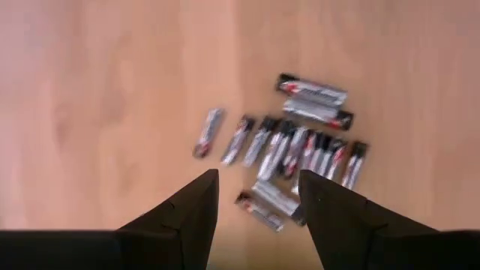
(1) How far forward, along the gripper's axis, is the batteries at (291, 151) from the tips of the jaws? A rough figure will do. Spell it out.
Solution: Seven centimetres.
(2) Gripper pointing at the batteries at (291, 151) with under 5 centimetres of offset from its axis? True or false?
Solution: True.
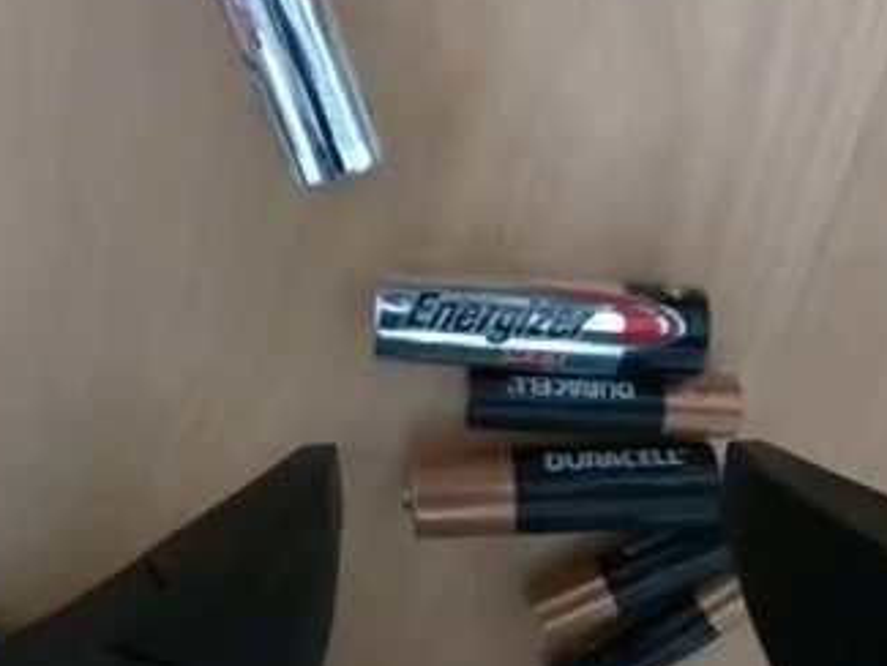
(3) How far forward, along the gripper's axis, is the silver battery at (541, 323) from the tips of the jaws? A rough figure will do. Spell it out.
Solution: Two centimetres.
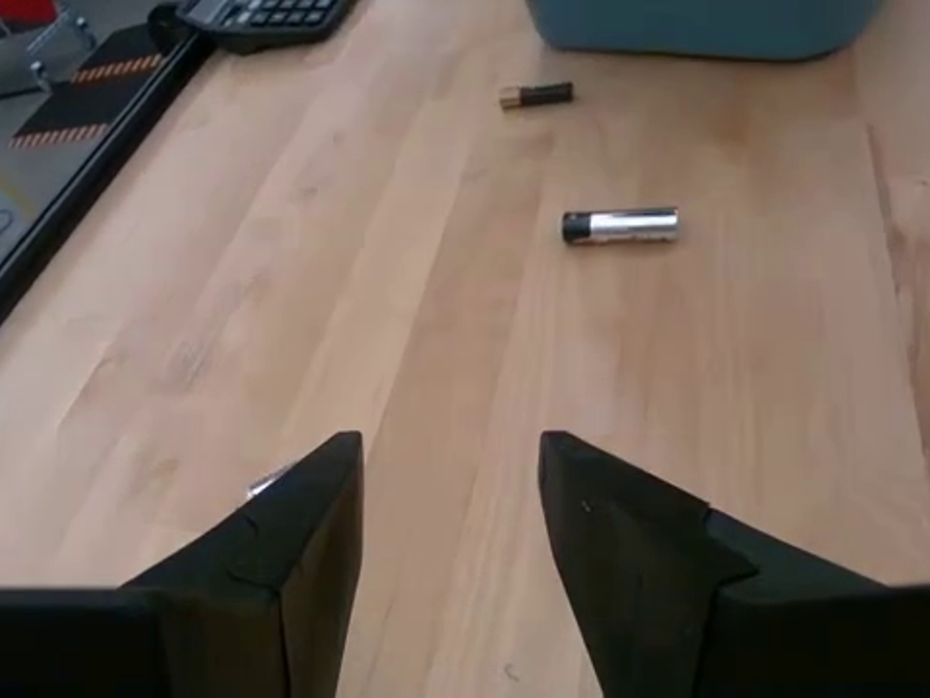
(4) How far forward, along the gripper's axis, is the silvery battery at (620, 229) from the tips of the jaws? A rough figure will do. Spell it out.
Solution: Eighteen centimetres.
